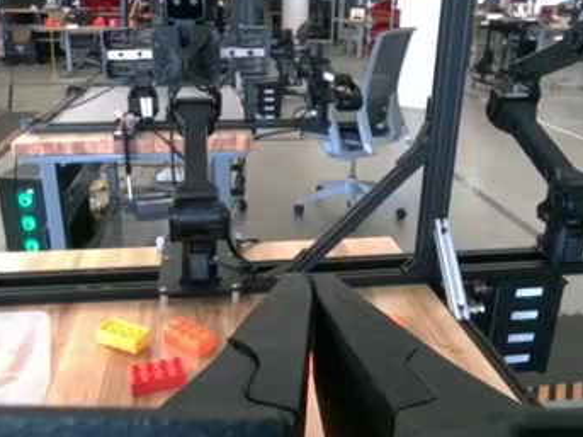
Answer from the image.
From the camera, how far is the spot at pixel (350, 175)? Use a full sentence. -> The estimated depth of the spot at pixel (350, 175) from the camera is 136.4 inches.
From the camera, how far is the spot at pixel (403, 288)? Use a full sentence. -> The estimated depth of the spot at pixel (403, 288) from the camera is 33.9 inches.
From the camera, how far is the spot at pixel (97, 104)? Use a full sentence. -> The estimated depth of the spot at pixel (97, 104) from the camera is 83.0 inches.
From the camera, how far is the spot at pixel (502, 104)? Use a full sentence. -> The estimated depth of the spot at pixel (502, 104) from the camera is 40.2 inches.
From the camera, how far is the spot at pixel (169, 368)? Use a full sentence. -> The estimated depth of the spot at pixel (169, 368) from the camera is 25.0 inches.
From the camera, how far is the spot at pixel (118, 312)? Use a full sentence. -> The estimated depth of the spot at pixel (118, 312) from the camera is 30.7 inches.
